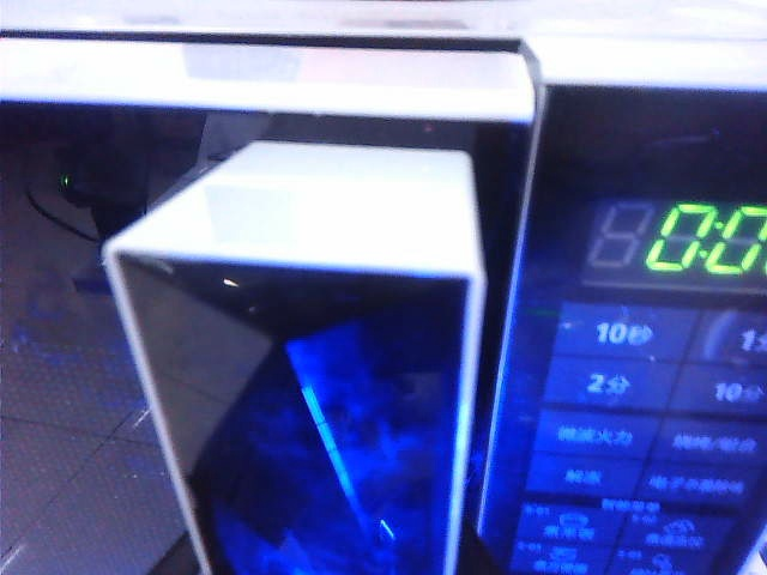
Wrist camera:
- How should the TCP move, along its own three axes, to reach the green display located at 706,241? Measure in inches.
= right 2.7, up 1.3 and forward 1.3
